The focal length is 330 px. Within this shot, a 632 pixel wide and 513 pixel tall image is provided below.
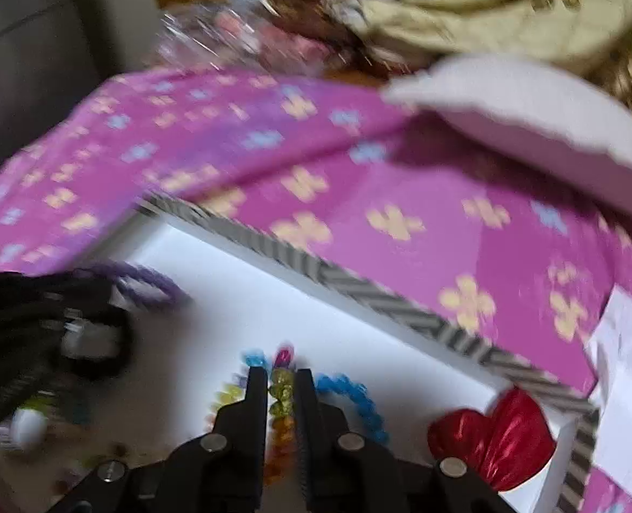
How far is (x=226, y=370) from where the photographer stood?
172 millimetres

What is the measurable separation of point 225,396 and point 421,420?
105 mm

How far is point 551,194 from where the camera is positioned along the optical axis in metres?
0.290

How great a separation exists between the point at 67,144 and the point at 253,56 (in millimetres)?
414

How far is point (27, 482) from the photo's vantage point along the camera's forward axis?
0.350 ft

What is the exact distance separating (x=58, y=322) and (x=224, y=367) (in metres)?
0.103

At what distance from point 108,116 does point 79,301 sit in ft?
1.497

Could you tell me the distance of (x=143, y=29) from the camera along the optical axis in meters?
1.011

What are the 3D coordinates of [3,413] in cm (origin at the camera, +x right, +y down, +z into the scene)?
(-7.5, 3.6, 4.6)

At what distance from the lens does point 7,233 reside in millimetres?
273

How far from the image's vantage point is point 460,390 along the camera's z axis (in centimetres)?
16.1

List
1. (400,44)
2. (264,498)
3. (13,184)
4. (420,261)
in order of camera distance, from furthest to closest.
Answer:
(400,44) → (13,184) → (420,261) → (264,498)

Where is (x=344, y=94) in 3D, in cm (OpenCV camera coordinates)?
(4.5, -22.8, 42.6)

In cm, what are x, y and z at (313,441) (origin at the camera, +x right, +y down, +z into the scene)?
(0.1, 4.7, 7.5)

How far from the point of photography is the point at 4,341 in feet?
0.203

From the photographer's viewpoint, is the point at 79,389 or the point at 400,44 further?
the point at 400,44

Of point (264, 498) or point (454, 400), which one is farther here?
point (454, 400)

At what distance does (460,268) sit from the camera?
0.734 ft

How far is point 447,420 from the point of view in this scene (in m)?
0.127

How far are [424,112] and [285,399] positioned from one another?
0.373 meters

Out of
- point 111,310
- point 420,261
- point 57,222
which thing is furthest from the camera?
point 57,222

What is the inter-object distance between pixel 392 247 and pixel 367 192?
0.213ft

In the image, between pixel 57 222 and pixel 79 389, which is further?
pixel 57 222
